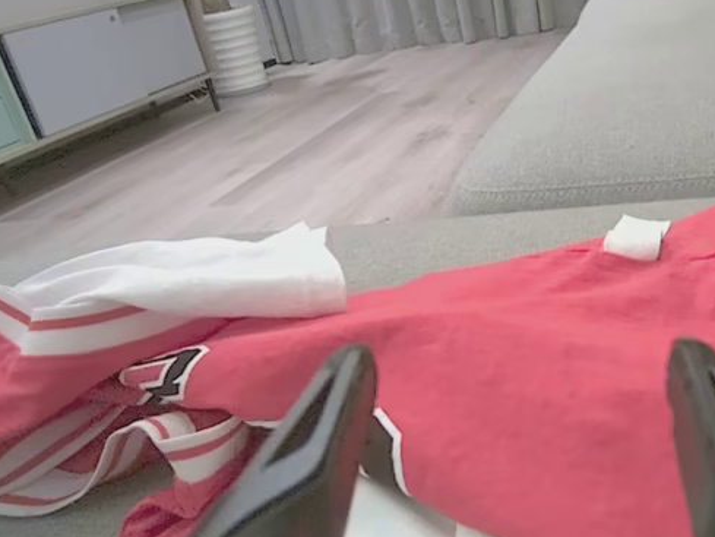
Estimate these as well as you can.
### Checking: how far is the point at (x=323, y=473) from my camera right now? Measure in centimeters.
8.6 cm

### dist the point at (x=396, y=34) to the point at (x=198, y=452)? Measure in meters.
3.995 m

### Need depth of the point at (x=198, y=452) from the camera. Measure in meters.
0.258 m

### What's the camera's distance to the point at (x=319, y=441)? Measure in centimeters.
9.0 cm

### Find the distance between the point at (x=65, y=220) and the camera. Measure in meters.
2.222 m

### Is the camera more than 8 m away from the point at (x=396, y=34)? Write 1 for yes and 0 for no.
0

